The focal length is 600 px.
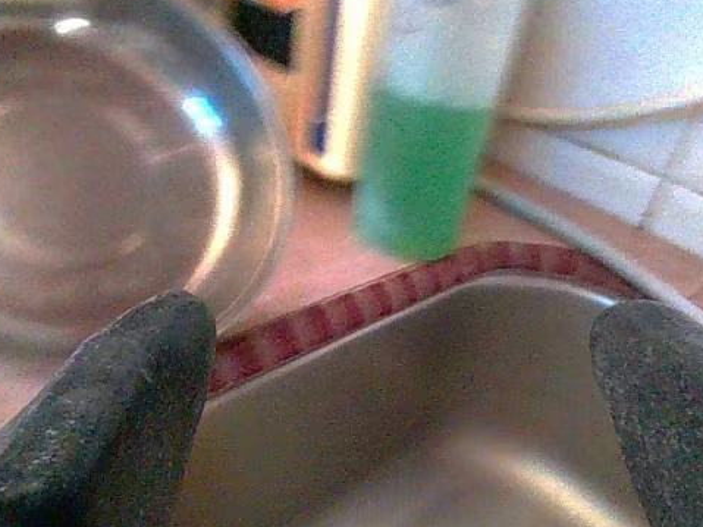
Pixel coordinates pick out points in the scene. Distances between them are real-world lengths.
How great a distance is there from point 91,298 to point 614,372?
183mm

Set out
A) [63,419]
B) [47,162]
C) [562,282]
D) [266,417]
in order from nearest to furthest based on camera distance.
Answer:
[63,419] < [47,162] < [266,417] < [562,282]

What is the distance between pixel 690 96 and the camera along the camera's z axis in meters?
0.347

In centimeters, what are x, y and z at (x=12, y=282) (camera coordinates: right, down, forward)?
(-11.9, 0.7, 20.7)

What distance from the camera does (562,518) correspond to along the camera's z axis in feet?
1.183

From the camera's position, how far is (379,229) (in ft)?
1.023

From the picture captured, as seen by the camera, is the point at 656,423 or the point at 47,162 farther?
the point at 47,162

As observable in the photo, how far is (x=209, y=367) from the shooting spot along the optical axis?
3.76 inches

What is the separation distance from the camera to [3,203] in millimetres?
211

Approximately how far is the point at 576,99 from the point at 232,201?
0.275 metres

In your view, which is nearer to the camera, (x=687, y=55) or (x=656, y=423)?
(x=656, y=423)

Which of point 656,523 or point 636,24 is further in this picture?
point 636,24

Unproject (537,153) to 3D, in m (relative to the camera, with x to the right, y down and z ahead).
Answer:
(0.137, -0.081, 0.433)

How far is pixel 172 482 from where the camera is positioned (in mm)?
78

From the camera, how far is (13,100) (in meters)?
0.213

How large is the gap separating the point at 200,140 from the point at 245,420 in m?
0.116

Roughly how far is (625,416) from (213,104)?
0.643 feet

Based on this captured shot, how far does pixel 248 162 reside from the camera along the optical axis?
0.785 feet

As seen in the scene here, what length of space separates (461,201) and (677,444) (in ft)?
0.783

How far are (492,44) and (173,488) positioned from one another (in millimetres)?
237

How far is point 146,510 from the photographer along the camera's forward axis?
0.226ft

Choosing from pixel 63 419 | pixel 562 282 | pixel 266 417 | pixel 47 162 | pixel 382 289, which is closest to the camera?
pixel 63 419

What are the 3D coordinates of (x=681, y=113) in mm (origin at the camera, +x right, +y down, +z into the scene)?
(202, -91, 359)
